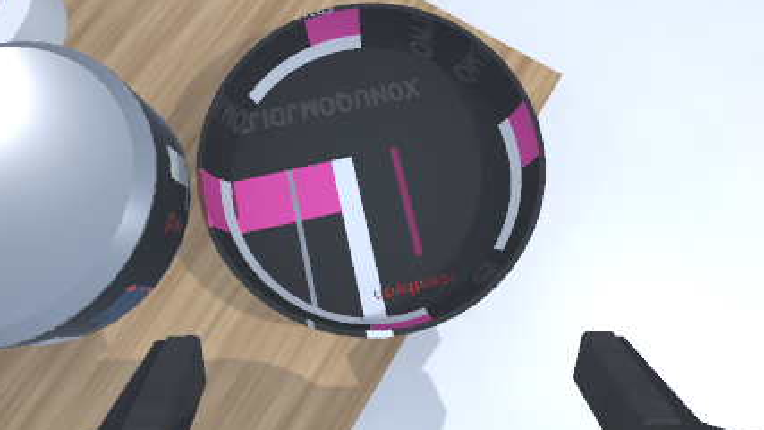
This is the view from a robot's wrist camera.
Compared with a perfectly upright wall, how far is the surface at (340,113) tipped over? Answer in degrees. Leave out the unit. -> 90
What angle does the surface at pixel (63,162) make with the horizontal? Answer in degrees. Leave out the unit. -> 0
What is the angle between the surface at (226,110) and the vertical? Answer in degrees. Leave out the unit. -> 7
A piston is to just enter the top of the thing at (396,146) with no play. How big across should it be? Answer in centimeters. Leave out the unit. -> 9.5
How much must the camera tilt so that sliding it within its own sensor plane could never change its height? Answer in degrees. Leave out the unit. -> 11
